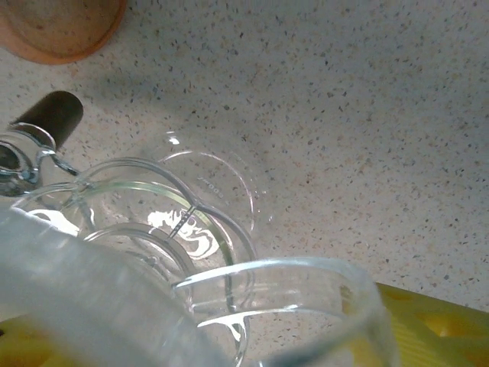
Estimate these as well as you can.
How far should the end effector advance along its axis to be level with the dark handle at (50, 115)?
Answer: 0.08 meters.
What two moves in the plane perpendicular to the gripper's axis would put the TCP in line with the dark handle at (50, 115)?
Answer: Left: 0.10 meters, up: 0.04 meters.
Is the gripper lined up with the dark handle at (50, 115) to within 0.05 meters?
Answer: No.
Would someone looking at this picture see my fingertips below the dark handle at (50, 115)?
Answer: Yes.
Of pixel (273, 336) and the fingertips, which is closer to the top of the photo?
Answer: The fingertips.
